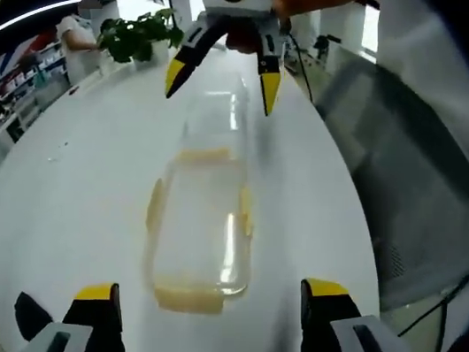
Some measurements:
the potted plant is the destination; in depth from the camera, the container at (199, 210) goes farther
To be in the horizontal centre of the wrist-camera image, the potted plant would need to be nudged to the right.
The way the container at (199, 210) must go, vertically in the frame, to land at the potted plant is up.
